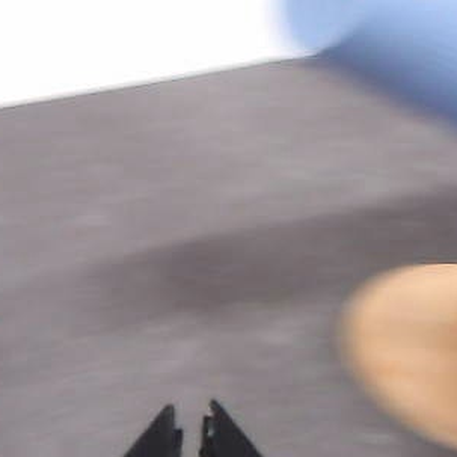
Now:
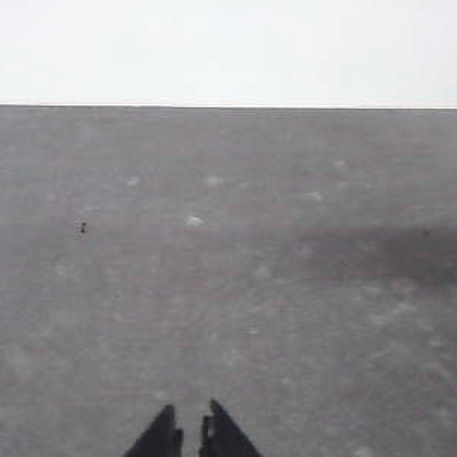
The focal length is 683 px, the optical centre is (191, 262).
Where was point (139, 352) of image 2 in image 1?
out of view
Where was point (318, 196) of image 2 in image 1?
[94, 219]
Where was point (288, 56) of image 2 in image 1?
[33, 50]
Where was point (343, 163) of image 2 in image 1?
[110, 169]
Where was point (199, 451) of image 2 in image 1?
on the gripper
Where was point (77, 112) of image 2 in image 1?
out of view
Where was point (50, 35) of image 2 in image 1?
out of view
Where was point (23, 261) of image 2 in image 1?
out of view
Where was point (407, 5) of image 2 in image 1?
out of view
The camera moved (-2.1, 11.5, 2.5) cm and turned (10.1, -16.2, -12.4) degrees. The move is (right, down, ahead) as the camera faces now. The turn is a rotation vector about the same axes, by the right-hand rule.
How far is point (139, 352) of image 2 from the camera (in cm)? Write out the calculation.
In image 1: out of view, so can't triangulate
Depth by eye ≈ 35.2 cm
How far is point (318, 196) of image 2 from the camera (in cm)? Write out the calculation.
In image 1: (94, 219)
Lens distortion: small
Without the rotation = (94, 219) rotated by (-10.1, 16.2, 12.4) degrees = (286, 341)
Parallax in y = 341 - 196 = 145 px
Pixels from centre = 341 - 262 = 79 px
Depth = (focal length * move down - pixels from centre * move ahead) / parallax = (683 * 11.5 - 79 * 2.5) / 145 = (7854.5 - 197.5) / 145 = 7657 / 145 = 52.8 cm
